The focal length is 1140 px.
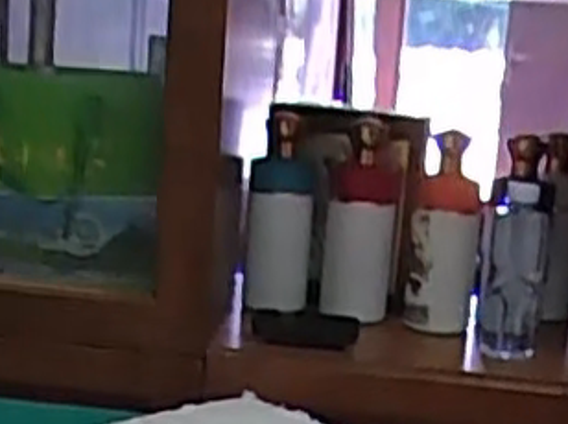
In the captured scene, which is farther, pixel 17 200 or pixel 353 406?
pixel 17 200

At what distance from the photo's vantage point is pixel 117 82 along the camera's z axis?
132.1 centimetres

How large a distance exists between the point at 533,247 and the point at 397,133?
0.22 metres

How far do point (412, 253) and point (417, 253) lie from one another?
0.46 inches

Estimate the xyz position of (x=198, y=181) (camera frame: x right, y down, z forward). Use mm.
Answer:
(-99, -35, 1324)

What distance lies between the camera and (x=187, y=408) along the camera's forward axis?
107.5cm

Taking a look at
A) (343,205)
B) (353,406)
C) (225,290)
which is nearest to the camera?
(353,406)

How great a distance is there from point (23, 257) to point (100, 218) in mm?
103

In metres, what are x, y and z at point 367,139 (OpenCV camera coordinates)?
(0.095, -0.082, 1.294)

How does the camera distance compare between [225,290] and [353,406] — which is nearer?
[353,406]

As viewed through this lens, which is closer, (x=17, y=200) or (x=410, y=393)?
(x=410, y=393)

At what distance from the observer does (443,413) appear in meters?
1.13

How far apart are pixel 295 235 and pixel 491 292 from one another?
12.25 inches

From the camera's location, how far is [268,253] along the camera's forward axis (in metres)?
1.44

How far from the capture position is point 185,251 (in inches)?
52.91

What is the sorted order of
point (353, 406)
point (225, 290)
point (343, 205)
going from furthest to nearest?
1. point (225, 290)
2. point (343, 205)
3. point (353, 406)

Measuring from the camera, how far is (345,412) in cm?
113.5

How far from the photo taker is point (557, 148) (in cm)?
133.1

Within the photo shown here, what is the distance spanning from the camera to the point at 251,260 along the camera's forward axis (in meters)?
1.44

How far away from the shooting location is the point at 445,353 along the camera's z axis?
49.01 inches

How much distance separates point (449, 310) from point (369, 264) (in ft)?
0.34

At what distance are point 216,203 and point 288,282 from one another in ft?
0.55

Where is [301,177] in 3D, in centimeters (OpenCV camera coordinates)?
(2.2, -4.2, 141.1)
